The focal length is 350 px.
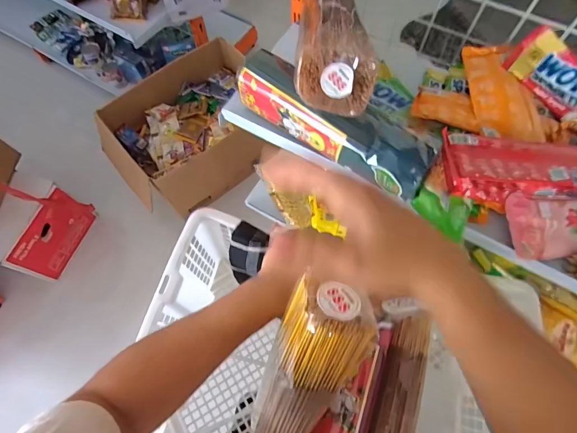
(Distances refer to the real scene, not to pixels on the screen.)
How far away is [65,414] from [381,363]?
0.405 meters

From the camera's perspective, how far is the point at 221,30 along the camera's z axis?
5.077ft

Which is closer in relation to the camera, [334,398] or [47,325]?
[334,398]

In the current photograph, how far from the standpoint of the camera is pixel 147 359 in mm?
329

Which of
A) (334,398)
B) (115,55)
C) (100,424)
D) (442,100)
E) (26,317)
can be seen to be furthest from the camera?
(115,55)

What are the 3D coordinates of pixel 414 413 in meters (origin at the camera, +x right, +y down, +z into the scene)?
(0.178, 0.278, 0.492)

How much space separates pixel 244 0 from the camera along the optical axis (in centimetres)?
211.4

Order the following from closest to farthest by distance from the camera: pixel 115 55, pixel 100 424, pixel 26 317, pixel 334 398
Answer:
1. pixel 100 424
2. pixel 334 398
3. pixel 26 317
4. pixel 115 55

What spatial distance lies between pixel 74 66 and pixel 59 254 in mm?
969

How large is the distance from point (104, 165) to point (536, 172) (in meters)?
1.431

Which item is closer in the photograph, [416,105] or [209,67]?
[416,105]

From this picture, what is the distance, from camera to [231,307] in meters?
0.376

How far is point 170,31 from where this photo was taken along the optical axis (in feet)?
5.351

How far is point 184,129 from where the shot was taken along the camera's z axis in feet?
4.551

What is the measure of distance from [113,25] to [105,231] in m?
0.790

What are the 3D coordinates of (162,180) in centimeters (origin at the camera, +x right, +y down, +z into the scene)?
(-43.5, -12.3, 120.4)

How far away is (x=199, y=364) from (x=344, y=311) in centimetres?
16.4

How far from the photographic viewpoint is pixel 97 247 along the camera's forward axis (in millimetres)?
1449

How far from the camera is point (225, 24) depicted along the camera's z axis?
1.548 m

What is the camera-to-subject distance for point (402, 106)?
1.858 ft

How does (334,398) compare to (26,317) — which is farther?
(26,317)

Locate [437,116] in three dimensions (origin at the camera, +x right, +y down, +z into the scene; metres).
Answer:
(0.225, -0.152, 0.529)

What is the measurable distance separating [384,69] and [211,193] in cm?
94.4
